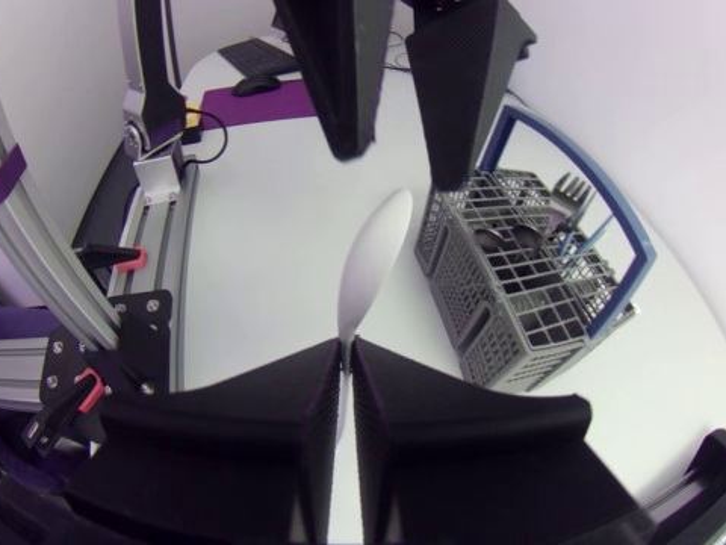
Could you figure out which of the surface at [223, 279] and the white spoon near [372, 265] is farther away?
The surface at [223, 279].
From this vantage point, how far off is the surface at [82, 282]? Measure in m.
About 0.175 metres.
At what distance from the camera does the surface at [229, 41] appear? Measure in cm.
About 197.1 centimetres.
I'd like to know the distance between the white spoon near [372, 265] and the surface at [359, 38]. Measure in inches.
About 2.5 inches.
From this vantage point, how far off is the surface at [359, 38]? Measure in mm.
About 65 millimetres.
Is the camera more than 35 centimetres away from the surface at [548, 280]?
No.
